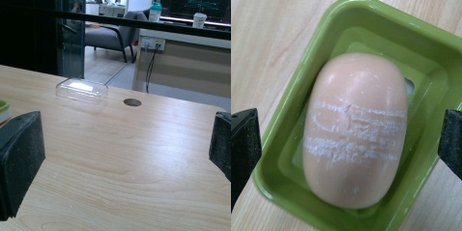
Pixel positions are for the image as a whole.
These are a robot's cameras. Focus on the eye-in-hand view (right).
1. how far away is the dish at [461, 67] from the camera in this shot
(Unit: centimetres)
approx. 11.3 centimetres
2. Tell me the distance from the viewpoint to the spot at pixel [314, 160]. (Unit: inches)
approx. 4.5 inches
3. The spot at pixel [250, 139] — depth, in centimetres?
approx. 8.1 centimetres
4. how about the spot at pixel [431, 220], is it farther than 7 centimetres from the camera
yes
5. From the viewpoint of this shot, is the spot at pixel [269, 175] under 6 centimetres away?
no
